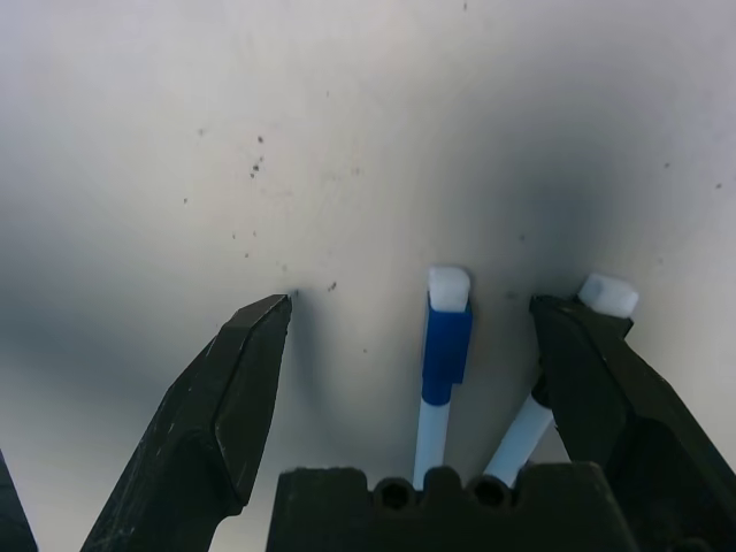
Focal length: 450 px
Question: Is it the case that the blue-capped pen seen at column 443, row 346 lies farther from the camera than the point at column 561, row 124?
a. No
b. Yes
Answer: b

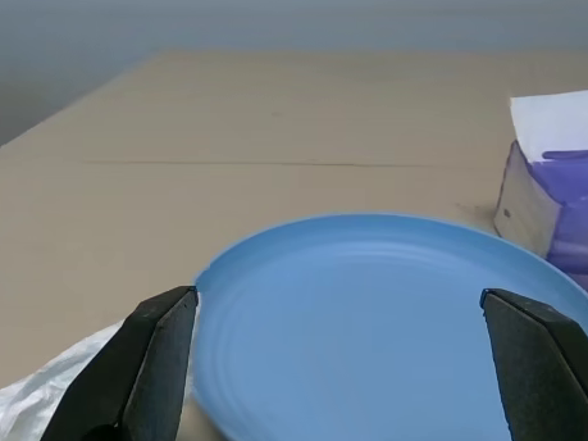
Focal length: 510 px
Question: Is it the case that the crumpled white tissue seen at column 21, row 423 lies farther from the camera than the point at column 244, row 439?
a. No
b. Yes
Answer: a

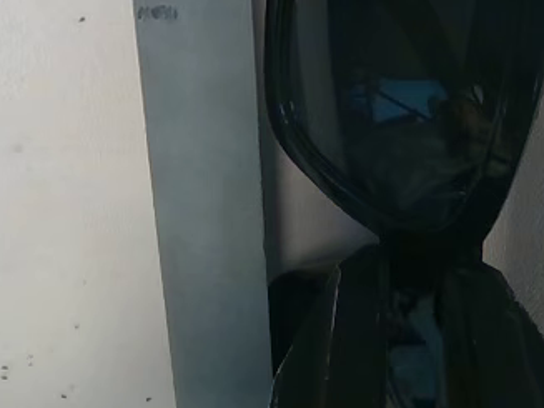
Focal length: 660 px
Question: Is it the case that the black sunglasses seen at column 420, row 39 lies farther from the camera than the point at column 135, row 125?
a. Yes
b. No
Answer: b

